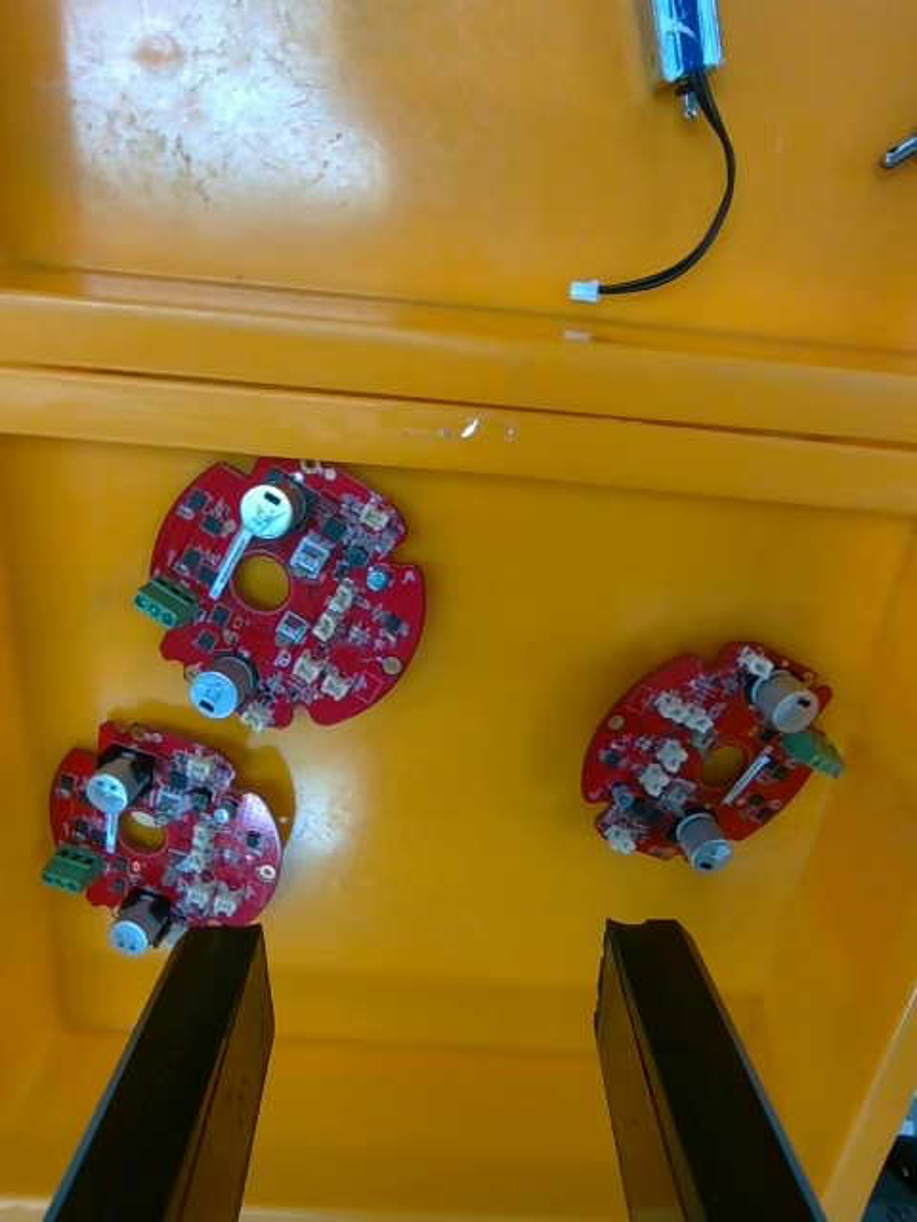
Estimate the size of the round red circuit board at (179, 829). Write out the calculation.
Actual size ≈ 8.9 cm
Edge pixels: (51, 801), (280, 851)
Size in pixels = √((280 − 51)² + (851 − 801)²) = 234 px
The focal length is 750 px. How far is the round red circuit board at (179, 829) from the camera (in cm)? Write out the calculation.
Depth = focal length × actual size / size in pixels = 750 × 8.9 / 234 = 28.5 cm
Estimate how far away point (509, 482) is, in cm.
23.8
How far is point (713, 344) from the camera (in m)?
0.219
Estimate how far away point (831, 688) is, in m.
0.268
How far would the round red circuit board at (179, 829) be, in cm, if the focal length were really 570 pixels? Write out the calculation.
Depth = focal length × actual size / size in pixels = 570 × 8.9 / 234 = 21.7 cm
